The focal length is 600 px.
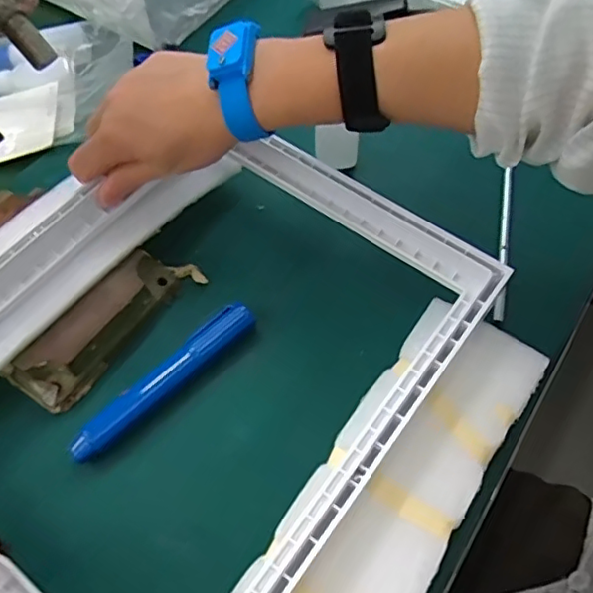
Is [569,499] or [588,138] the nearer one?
[588,138]

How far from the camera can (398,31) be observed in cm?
32.9

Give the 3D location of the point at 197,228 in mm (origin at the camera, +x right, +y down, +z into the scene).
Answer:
(-77, -53, 474)

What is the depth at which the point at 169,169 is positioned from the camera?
0.403 metres

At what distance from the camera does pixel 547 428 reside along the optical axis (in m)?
1.152

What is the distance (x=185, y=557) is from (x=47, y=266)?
0.684ft

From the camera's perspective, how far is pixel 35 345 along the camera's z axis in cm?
40.4

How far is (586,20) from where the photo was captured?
0.290 meters

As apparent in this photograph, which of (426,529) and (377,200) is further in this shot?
(377,200)

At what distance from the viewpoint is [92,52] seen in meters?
0.578

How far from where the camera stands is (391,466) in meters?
0.341

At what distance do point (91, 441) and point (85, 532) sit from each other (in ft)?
0.173

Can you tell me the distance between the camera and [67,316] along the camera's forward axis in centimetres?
41.3

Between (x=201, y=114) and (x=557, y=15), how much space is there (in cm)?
20.4

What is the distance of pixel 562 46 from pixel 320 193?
0.188m

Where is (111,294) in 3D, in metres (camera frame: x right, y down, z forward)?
(-0.126, -0.002, 0.418)

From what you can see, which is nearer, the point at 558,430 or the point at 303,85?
the point at 303,85

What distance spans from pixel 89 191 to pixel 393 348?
0.237 m

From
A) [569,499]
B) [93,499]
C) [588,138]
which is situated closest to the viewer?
[588,138]

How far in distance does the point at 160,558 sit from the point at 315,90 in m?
0.290

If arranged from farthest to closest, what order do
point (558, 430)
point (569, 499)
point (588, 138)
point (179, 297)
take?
point (558, 430) → point (569, 499) → point (179, 297) → point (588, 138)

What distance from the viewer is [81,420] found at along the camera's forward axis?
16.01 inches

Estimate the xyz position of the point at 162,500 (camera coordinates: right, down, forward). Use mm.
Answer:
(-83, 126, 383)
